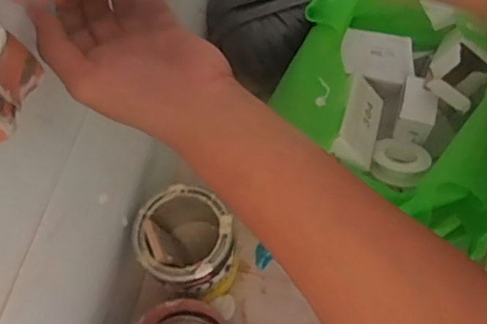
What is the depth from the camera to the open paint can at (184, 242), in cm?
62.6
